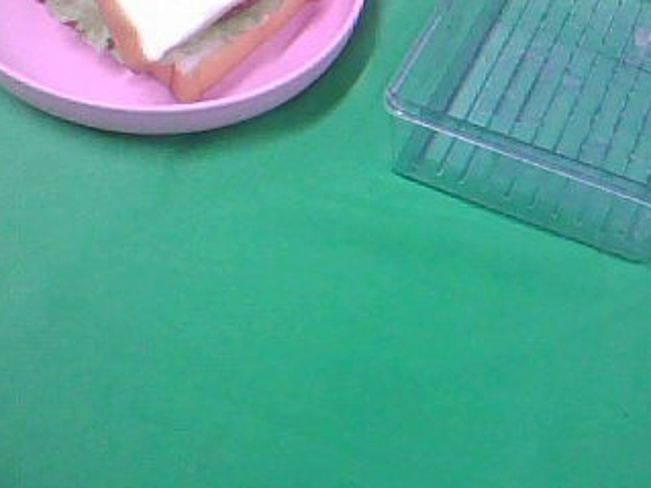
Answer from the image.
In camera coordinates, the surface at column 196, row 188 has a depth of 451 millimetres.
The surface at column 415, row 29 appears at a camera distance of 521 millimetres.
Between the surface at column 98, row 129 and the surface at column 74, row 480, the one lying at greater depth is the surface at column 98, row 129.
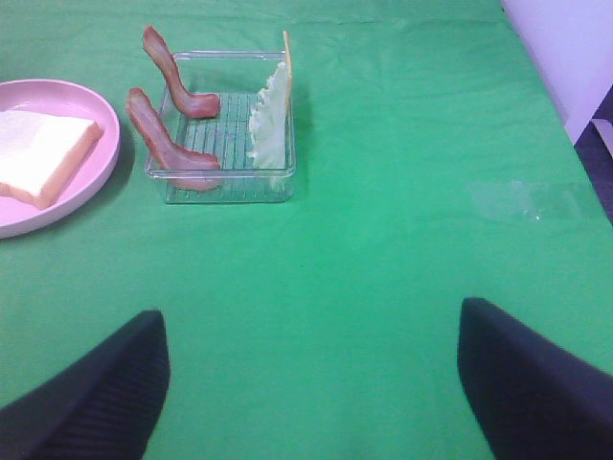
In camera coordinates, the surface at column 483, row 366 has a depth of 107 millimetres.
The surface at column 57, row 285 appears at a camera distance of 397 millimetres.
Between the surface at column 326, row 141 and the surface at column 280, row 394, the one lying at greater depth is the surface at column 326, row 141.
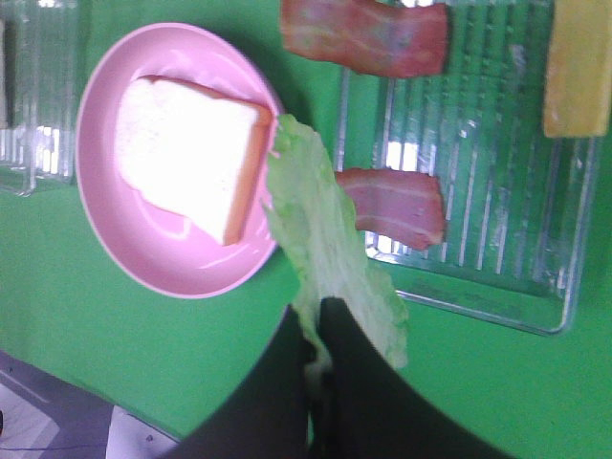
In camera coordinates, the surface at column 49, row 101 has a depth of 461 millimetres.
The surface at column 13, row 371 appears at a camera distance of 1062 millimetres.
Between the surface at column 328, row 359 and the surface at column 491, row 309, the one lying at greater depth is the surface at column 491, row 309.
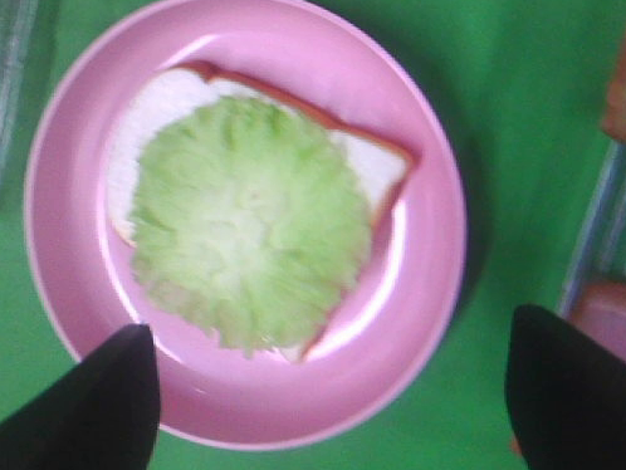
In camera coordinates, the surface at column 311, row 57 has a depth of 279 millimetres.
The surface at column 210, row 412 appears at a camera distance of 310 millimetres.
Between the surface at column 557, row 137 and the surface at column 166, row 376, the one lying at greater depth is the surface at column 166, row 376.
